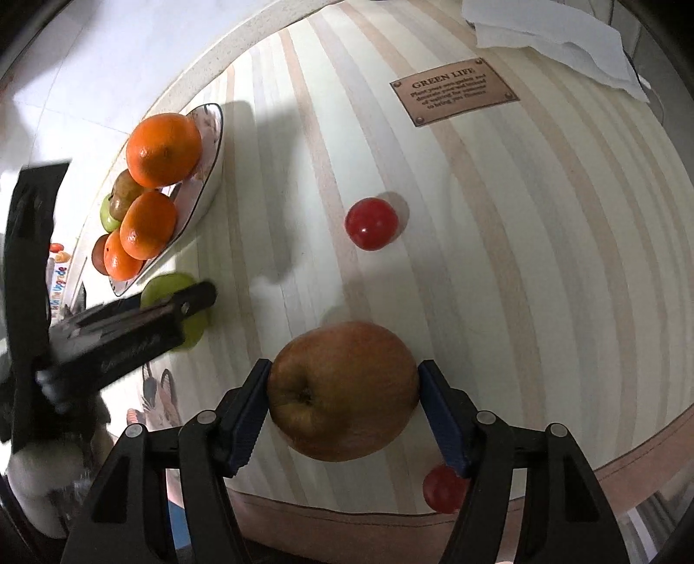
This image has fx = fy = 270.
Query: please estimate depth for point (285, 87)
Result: Approx. 178 mm.
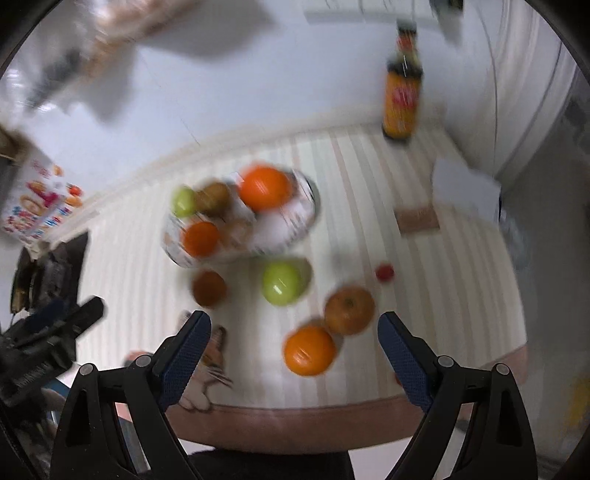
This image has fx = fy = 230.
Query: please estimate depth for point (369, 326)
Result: Approx. 281 mm.
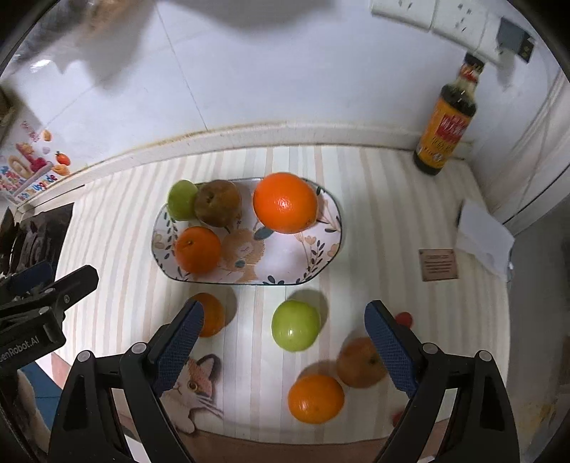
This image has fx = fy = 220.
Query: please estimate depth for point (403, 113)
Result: Approx. 290 mm.
